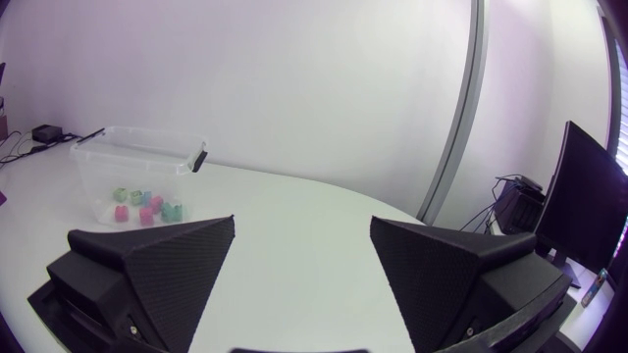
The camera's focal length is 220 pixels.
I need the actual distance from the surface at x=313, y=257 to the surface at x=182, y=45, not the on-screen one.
76.8 cm
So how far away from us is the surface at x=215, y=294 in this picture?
29.4 cm
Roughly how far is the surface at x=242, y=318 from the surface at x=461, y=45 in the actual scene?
114.8 cm
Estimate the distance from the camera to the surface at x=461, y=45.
68.2 cm
